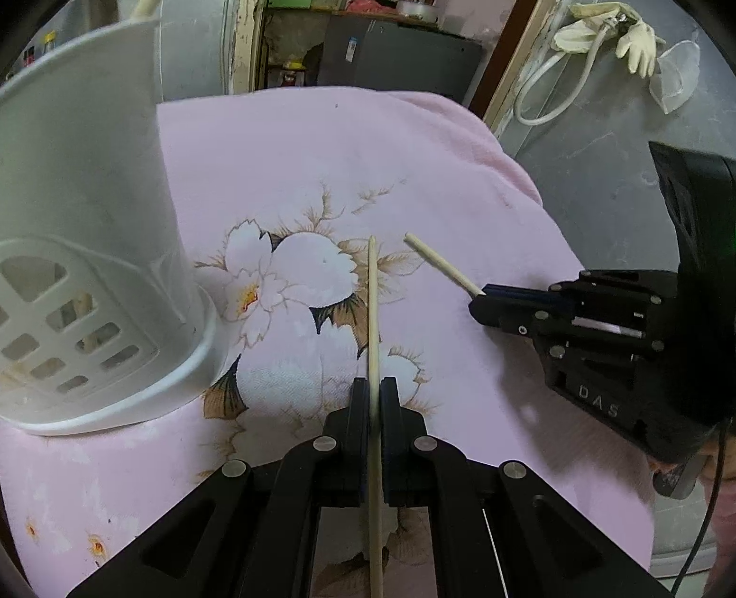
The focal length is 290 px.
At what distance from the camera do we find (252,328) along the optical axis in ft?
0.418

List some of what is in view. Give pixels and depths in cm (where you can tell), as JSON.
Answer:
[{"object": "pink blanket", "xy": [298, 148], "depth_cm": 21.2}, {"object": "white utensil holder", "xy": [84, 205]}]

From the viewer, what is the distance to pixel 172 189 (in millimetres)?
164

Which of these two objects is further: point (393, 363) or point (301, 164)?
point (301, 164)

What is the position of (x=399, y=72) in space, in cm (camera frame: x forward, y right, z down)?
(81.2, 10.9, -82.0)

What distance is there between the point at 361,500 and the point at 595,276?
17.0 centimetres

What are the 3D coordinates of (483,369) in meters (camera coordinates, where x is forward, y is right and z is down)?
(0.145, 0.063, 0.037)

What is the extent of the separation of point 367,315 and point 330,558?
11.5 cm

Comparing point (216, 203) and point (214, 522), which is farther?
point (216, 203)

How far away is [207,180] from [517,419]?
25.0 centimetres

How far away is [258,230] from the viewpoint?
6.25 inches

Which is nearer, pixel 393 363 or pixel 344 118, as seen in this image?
pixel 393 363

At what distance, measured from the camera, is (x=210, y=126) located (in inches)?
8.36

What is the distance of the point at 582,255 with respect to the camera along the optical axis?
0.639 meters

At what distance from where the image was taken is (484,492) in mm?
60

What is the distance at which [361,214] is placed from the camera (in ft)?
0.613

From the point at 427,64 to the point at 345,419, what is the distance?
1178mm

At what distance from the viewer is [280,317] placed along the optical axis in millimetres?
133
